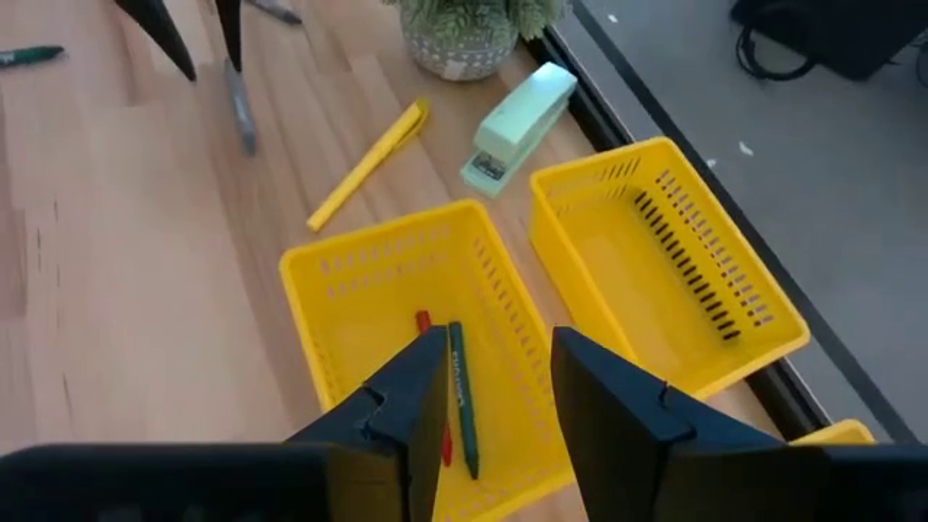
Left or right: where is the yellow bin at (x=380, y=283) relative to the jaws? left
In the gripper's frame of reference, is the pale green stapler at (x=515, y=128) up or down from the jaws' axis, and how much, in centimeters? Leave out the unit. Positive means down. -3.1
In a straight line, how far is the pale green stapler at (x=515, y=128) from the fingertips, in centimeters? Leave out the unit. 22.3
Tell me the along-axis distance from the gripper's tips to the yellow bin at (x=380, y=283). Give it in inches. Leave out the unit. 6.7
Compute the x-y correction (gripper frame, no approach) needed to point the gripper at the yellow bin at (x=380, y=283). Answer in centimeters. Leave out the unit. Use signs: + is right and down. -6.0, 5.6
